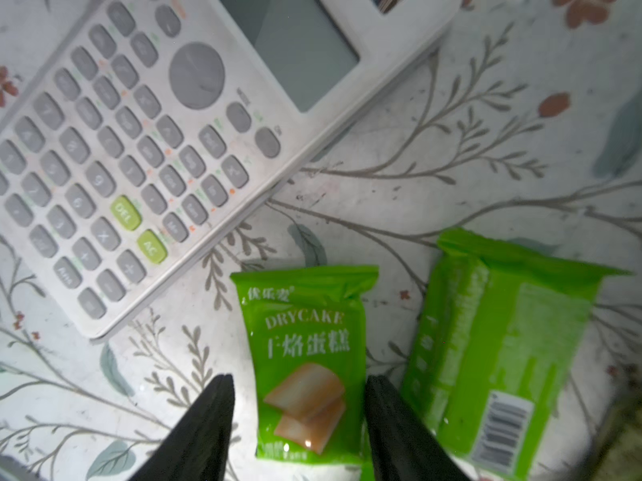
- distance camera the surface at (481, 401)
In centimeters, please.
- 9.0 cm
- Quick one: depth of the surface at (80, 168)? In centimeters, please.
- 8.8 cm
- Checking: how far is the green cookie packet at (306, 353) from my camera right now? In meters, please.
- 0.093 m
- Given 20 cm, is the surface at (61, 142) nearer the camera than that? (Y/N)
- Y
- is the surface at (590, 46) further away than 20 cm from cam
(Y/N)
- N
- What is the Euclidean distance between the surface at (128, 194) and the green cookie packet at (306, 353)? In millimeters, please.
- 80 mm
